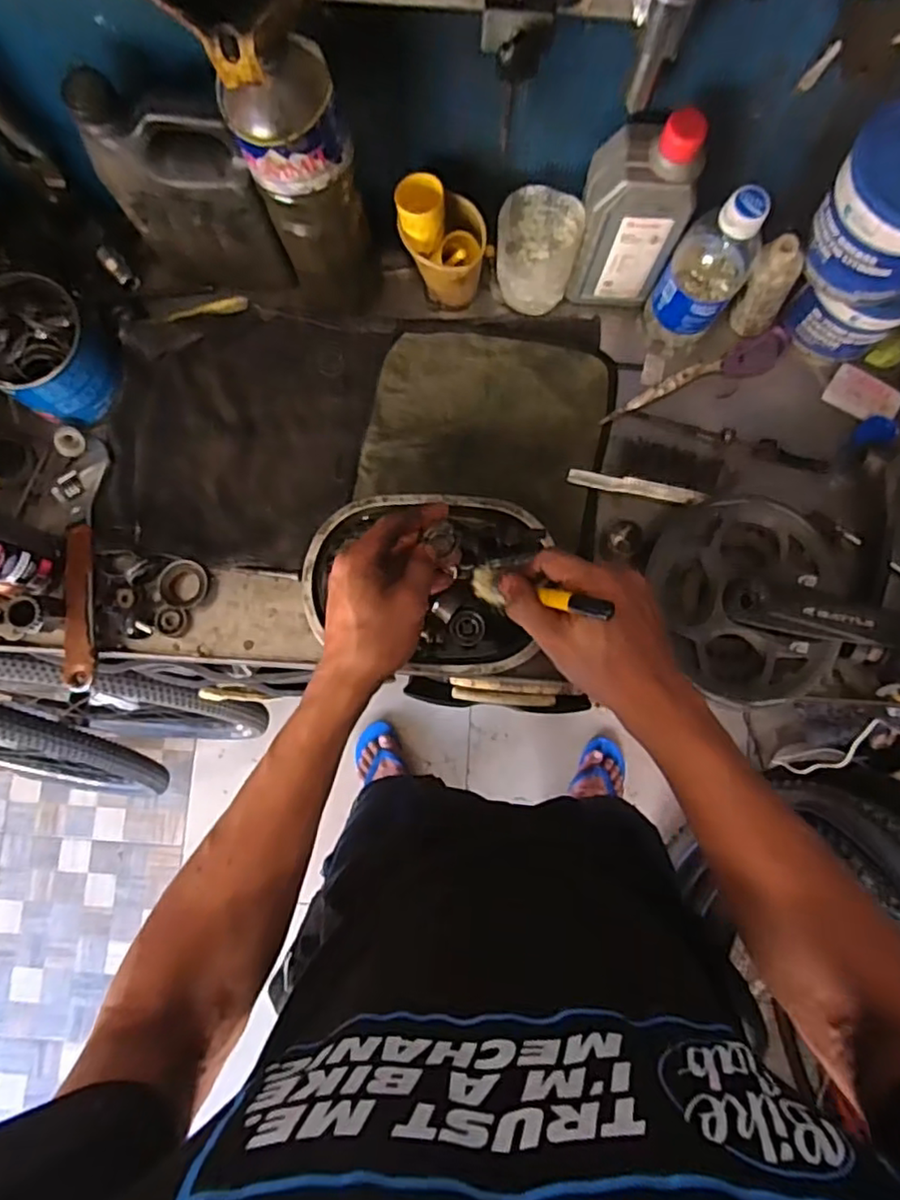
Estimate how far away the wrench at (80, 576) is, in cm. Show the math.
Edges: (84, 434), (67, 687)
True size across the line of sight: about 22.9 cm
Size in pixels = sqrt((84 - 67)^2 + (687 - 434)^2) = 254 px
Focal length: about 640 px
Depth = focal length * true size / size in pixels = 640 * 22.9 / 254 = 57.7 cm
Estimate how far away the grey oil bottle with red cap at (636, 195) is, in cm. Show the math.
Edges: (675, 110), (636, 308)
True size across the line of sight: about 16.9 cm
Size in pixels = sqrt((675 - 636)^2 + (308 - 110)^2) = 202 px
Depth = focal length * true size / size in pixels = 640 * 16.9 / 202 = 53.5 cm
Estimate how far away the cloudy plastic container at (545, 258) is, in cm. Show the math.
Edges: (552, 187), (514, 312)
True size across the line of sight: about 11.7 cm
Size in pixels = sqrt((552 - 514)^2 + (312 - 187)^2) = 131 px
Depth = focal length * true size / size in pixels = 640 * 11.7 / 131 = 57.2 cm
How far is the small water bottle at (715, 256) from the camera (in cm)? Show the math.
Edges: (759, 186), (663, 344)
True size across the line of sight: about 15.7 cm
Size in pixels = sqrt((759 - 663)^2 + (344 - 186)^2) = 185 px
Depth = focal length * true size / size in pixels = 640 * 15.7 / 185 = 54.3 cm
